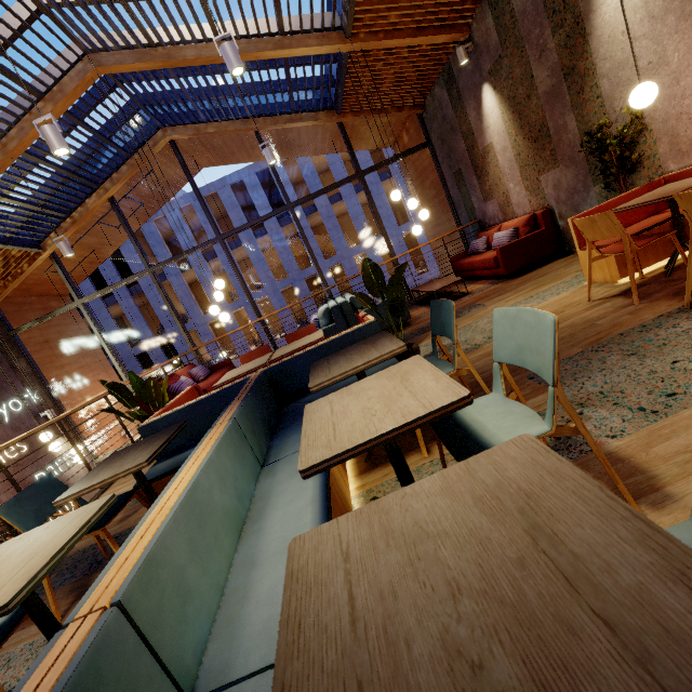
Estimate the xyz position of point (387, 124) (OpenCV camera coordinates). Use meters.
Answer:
(1.19, -6.32, 9.88)

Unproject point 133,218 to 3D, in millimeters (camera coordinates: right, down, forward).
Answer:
(-6611, -3953, 10766)

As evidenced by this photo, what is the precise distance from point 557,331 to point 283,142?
1101 cm

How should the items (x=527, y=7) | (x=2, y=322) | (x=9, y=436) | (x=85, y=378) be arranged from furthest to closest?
(x=85, y=378) → (x=2, y=322) → (x=9, y=436) → (x=527, y=7)

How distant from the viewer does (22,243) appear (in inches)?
312

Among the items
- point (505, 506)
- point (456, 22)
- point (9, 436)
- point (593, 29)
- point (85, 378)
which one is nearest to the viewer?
point (505, 506)

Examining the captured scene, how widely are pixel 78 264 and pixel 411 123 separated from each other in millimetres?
10684

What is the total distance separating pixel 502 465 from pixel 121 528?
3790 mm

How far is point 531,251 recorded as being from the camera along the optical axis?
601cm

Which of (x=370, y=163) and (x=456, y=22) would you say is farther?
(x=370, y=163)

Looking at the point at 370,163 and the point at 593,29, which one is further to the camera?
the point at 370,163

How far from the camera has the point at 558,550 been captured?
0.55 meters

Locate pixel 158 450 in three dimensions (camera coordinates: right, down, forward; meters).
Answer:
(-1.22, 0.68, 2.25)

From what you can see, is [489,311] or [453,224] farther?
[453,224]

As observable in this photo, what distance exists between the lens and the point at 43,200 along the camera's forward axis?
293 inches

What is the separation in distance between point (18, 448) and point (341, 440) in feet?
33.8

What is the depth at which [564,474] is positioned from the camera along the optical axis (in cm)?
68

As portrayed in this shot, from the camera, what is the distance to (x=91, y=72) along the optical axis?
5648mm

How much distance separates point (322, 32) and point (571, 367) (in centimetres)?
660

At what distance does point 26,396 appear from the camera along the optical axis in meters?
8.67

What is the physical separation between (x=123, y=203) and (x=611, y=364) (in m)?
11.7

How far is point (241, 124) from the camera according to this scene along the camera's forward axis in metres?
8.32

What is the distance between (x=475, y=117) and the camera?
6816mm
